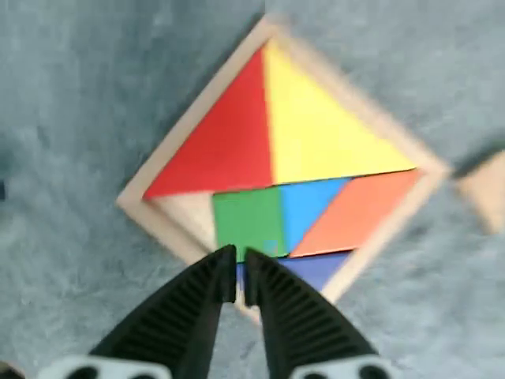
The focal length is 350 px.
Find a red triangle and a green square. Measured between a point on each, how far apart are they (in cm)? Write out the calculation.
Red triangle: at (223, 157), depth ~ 18.0 cm
Green square: at (248, 216), depth ~ 18.2 cm
Gap in the image plane ~ 3.3 cm
Depth gap = 18.2 - 18.0 = 0.2 cm
Total distance = sqrt(gap in the image plane**2 + depth gap**2) = sqrt(3.3**2 + 0.2**2) = 3.3 cm
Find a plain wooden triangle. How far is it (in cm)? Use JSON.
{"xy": [483, 185], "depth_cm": 17.6}
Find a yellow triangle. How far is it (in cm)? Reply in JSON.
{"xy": [319, 141], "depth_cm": 17.7}
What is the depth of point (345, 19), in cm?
18.2
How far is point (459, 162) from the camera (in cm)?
18.4
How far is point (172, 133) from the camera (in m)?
0.18
